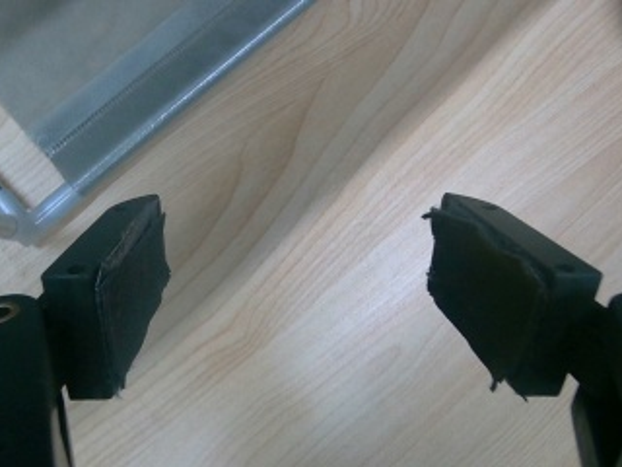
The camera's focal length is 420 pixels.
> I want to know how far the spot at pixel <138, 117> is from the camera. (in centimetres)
20.7
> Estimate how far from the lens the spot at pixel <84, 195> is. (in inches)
7.8
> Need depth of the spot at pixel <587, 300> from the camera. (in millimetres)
76
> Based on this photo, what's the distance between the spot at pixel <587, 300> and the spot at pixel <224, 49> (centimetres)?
19.9
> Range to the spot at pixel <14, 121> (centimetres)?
19.6
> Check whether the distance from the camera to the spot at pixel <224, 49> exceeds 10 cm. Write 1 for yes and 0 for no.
1
